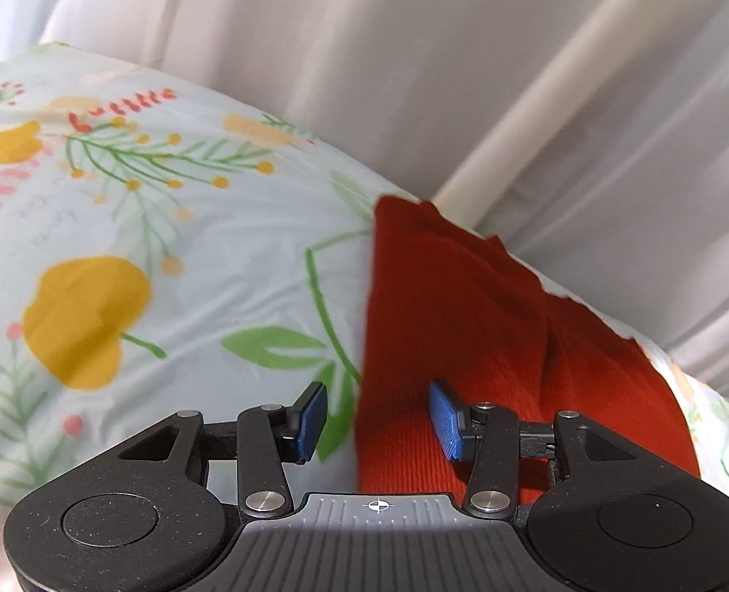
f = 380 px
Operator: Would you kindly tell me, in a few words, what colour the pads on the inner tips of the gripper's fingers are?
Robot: Blue.
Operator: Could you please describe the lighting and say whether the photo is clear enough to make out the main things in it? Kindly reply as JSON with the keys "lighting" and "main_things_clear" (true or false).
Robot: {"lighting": "soft and fairly even, with gentle shadows", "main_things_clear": true}
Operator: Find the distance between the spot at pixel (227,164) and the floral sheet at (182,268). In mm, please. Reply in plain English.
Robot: That's roughly 114 millimetres.
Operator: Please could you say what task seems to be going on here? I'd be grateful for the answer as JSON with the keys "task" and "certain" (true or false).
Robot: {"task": "handling a piece of red fabric, perhaps folding it or picking it up", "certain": false}
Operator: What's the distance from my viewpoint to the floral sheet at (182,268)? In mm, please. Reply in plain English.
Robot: It's 202 millimetres away.
